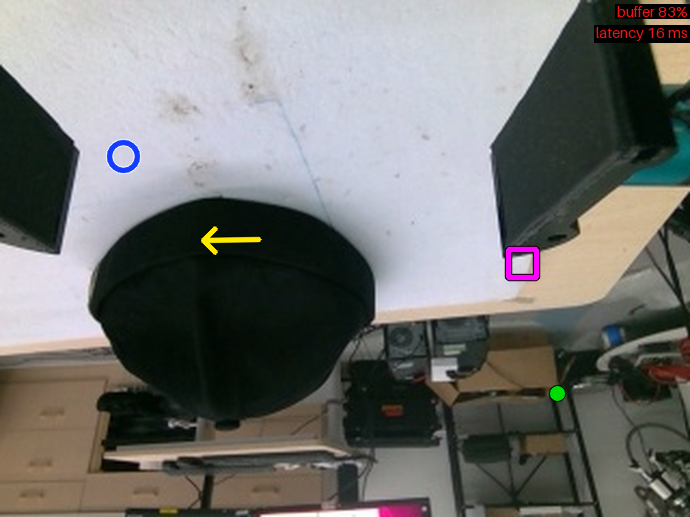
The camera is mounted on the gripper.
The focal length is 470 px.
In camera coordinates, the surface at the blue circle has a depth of 22.9 cm.
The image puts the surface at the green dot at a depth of 285.3 cm.
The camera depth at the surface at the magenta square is 35.6 cm.
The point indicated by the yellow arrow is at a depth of 24.9 cm.
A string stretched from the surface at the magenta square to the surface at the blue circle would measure 28.0 cm.
